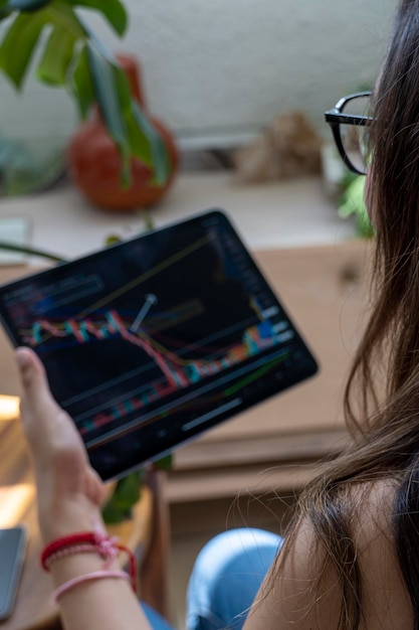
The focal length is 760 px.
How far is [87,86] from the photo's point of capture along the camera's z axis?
0.80 metres

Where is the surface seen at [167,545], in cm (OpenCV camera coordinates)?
(-5, 25, 84)

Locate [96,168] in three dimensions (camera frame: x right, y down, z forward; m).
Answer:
(-0.20, -0.26, 1.37)

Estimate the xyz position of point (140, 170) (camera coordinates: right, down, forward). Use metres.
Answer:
(-0.12, -0.26, 1.36)

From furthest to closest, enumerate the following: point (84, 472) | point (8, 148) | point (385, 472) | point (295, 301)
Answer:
point (8, 148) > point (295, 301) > point (84, 472) > point (385, 472)

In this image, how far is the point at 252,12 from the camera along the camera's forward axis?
4.70 ft

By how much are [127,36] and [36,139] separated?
0.28 metres

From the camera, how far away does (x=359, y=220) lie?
1.23 m

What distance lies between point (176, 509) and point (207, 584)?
1.72ft

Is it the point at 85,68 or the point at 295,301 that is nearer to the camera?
the point at 85,68

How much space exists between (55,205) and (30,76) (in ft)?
0.83

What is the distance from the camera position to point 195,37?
56.8 inches

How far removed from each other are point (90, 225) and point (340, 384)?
1.84 ft

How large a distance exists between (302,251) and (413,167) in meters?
0.85

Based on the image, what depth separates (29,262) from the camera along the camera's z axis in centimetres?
129

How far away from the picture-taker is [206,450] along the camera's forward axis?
3.64ft

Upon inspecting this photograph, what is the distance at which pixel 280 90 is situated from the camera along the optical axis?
1519mm

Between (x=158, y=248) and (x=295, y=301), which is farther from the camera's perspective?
(x=295, y=301)

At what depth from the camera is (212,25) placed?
56.4 inches

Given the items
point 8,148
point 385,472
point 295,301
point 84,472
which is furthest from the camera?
point 8,148

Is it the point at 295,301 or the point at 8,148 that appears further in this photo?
the point at 8,148

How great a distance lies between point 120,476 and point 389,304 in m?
0.27

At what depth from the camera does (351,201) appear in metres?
1.11
